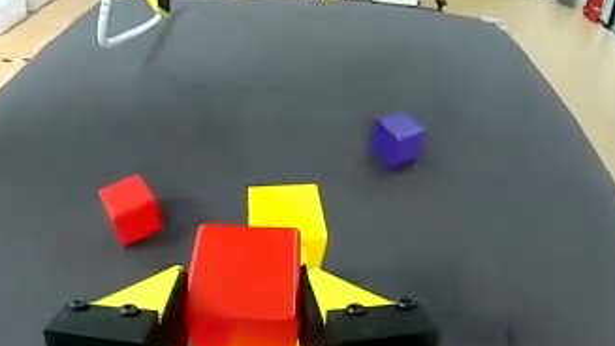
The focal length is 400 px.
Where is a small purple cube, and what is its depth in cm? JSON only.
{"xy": [397, 141], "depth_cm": 29.1}
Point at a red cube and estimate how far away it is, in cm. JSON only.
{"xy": [128, 202], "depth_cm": 23.9}
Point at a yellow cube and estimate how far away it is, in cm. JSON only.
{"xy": [275, 205], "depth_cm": 16.1}
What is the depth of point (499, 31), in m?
0.533
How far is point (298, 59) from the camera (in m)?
0.441
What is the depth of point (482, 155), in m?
0.313
